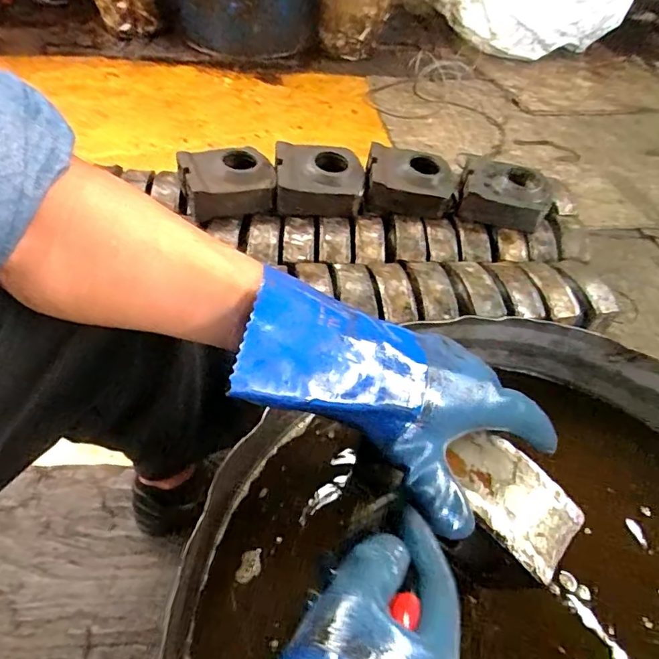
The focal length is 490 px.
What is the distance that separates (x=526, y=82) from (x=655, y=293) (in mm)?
1336

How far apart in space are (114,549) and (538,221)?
100.0cm

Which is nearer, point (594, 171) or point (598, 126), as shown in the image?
point (594, 171)

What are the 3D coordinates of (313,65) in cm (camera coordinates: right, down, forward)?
(-7.2, -121.5, 225.4)

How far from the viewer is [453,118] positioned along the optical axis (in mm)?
1969

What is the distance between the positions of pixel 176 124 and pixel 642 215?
1.56 metres

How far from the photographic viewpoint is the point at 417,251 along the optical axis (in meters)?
1.03

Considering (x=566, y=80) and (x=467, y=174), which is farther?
(x=566, y=80)

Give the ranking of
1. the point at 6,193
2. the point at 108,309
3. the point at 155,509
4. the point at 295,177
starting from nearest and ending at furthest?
the point at 6,193
the point at 108,309
the point at 155,509
the point at 295,177

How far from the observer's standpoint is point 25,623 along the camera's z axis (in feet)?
2.19

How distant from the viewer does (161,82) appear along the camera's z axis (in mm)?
1908

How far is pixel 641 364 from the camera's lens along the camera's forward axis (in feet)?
1.75

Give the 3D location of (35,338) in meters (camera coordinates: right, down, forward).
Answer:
(-0.215, 0.007, 0.357)

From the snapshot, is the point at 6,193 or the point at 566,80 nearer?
the point at 6,193

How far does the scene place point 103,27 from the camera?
224.2cm

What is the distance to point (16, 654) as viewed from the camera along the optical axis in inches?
25.26

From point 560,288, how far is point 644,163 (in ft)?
3.84

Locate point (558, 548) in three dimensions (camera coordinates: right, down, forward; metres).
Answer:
(0.155, 0.149, 0.332)

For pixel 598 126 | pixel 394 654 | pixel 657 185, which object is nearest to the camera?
pixel 394 654

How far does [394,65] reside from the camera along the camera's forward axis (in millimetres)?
2287

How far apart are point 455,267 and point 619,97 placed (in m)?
1.93

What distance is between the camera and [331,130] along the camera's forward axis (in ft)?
5.80

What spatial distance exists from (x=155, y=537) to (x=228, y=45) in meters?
2.04
